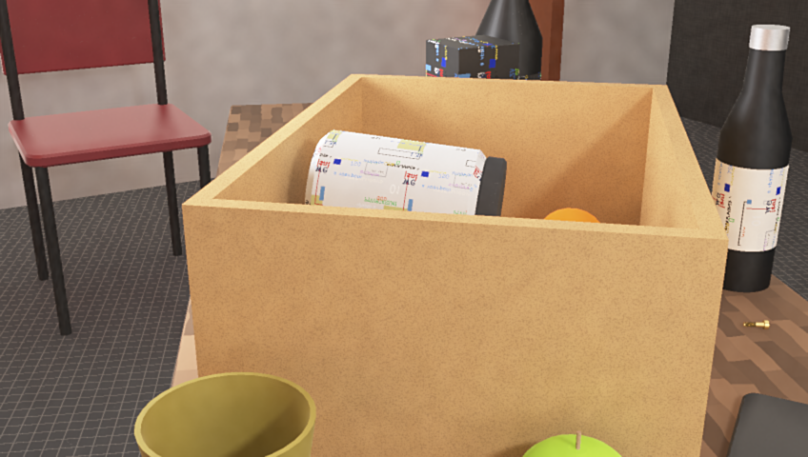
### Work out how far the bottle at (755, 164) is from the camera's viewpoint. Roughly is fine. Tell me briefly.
76 cm or so.

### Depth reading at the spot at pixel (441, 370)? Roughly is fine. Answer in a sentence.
I'd estimate 52 cm.

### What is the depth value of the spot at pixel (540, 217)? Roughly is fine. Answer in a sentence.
That's 88 cm.

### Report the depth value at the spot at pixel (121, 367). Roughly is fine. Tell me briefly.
Approximately 205 cm.

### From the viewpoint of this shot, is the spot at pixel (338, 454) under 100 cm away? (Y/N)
Y

